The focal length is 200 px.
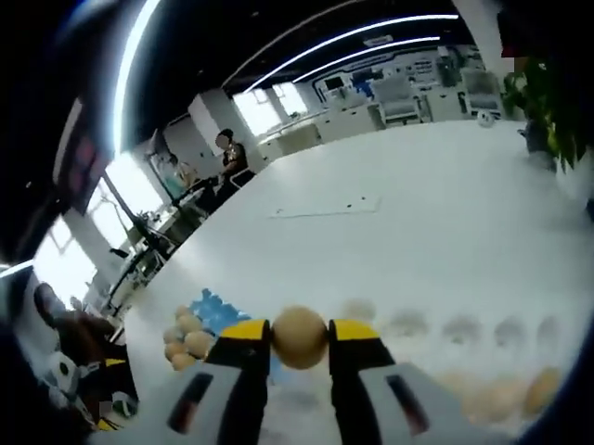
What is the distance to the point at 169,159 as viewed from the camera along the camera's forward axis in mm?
1485

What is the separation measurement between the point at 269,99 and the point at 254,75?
130.4 centimetres

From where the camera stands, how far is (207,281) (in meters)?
0.411

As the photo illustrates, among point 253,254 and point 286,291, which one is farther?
point 253,254

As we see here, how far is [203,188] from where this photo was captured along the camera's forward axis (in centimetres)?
224.2

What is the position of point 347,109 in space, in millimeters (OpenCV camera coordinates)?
(610, -1525, 2100)

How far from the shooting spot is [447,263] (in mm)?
187

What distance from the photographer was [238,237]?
1.680ft

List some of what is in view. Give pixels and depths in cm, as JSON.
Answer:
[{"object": "egg", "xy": [299, 336], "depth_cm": 9.3}]

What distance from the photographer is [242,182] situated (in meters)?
2.168

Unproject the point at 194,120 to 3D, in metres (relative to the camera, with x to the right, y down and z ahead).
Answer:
(-2.540, -2.637, 3.662)

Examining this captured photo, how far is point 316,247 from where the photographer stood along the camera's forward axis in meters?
0.334

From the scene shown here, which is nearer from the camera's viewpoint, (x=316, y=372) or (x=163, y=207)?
(x=316, y=372)

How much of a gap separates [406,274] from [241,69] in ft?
17.631

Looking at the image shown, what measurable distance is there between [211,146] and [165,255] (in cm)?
414.8

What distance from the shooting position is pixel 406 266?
0.717 feet

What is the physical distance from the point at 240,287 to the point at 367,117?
2.464 meters

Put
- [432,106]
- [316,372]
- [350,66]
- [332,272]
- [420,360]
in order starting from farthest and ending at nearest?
[350,66]
[432,106]
[332,272]
[316,372]
[420,360]
